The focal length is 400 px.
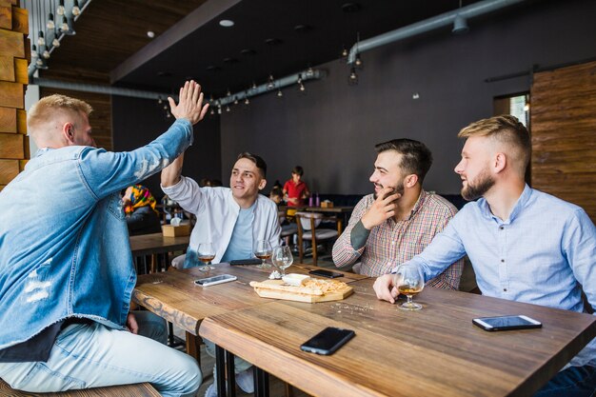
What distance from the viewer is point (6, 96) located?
6.86 ft

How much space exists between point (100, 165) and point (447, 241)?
1.38 metres

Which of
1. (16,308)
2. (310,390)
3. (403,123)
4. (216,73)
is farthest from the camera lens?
(216,73)

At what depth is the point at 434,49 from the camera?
22.0ft

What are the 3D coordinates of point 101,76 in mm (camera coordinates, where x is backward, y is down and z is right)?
(-9516, -2914, -4701)

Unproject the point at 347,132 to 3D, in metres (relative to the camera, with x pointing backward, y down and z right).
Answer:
(-8.20, -1.35, 1.01)

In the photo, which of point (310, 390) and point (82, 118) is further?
point (82, 118)

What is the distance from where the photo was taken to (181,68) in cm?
838

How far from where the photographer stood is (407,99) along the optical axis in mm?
7168

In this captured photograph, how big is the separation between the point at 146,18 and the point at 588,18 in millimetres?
6402

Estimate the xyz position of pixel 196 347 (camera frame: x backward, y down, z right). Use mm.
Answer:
(-2096, 787, -534)

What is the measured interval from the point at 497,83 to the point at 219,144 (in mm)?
7667

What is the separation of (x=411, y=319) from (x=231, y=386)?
710 millimetres

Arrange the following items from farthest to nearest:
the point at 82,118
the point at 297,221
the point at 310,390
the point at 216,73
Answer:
1. the point at 216,73
2. the point at 297,221
3. the point at 82,118
4. the point at 310,390

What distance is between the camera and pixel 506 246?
4.94 feet

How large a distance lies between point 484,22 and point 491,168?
218 inches

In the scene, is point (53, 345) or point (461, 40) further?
point (461, 40)

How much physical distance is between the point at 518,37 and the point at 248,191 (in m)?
5.21

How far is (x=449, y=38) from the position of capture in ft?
21.2

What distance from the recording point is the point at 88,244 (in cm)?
141

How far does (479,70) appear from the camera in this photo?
6184 millimetres

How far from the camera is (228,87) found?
1009cm
